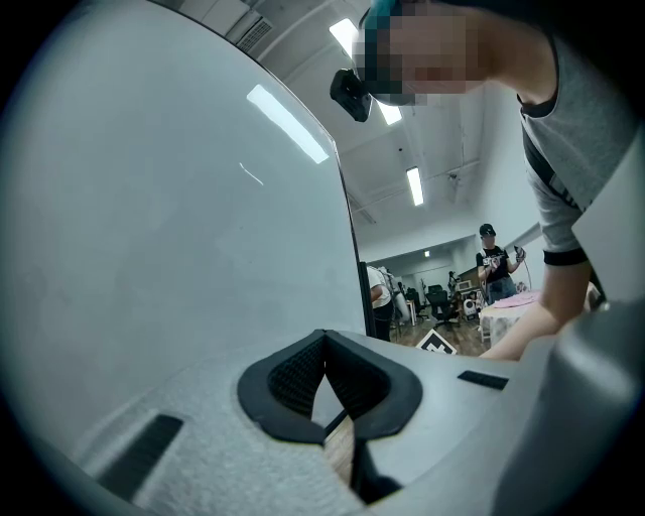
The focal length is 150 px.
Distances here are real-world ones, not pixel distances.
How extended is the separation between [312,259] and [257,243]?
0.098 metres

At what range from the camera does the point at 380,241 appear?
4.577 meters

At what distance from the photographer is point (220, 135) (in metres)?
0.138

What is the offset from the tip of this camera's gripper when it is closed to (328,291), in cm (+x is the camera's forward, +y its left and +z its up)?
(14.2, -0.1, -1.0)

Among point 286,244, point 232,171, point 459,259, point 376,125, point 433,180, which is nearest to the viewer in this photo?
point 232,171

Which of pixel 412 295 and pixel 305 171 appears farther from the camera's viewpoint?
pixel 412 295

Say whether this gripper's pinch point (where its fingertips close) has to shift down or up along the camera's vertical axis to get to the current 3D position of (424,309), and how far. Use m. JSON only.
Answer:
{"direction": "down", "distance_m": 1.583}

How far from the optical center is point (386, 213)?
421.0cm

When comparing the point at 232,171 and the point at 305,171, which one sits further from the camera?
the point at 305,171

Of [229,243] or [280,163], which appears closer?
[229,243]

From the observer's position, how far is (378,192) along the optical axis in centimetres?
343.5

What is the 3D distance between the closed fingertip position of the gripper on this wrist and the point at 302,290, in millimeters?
99

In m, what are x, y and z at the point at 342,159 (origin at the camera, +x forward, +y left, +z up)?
(2.504, -0.355, 1.732)

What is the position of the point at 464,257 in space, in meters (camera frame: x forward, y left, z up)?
(3.522, -4.163, -0.094)

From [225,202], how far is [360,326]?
1.108ft

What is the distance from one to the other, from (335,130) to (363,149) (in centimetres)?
62.2

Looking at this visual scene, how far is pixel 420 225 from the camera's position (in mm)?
3841

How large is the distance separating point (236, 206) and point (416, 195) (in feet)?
10.631

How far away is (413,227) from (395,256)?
1020 mm

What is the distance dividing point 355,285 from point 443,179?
13.144 feet

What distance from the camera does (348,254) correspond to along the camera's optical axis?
0.355 meters

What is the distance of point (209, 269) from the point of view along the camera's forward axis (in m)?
0.112

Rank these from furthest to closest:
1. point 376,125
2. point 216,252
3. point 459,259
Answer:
point 459,259 > point 376,125 > point 216,252

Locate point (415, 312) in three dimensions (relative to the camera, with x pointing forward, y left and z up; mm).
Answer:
(3695, -2589, -1637)

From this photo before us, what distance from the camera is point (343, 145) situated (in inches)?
87.19

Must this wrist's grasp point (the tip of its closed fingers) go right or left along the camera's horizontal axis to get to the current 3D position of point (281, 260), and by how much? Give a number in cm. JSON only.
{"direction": "left", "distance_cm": 5.9}

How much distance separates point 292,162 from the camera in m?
0.259
